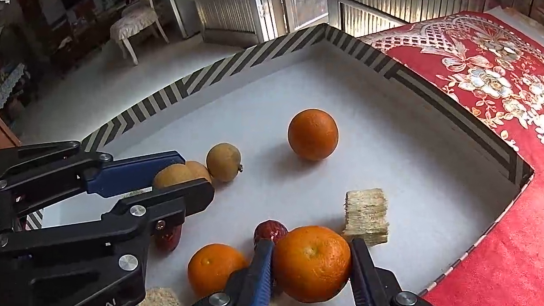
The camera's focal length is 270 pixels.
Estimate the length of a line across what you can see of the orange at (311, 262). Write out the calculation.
Actual size ≈ 3.3 cm
Opposite edges: (311, 225), (311, 303)
Size in the image = 303 − 225 = 78 px
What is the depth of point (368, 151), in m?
0.181
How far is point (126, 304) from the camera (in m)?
0.070
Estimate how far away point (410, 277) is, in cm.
13.1
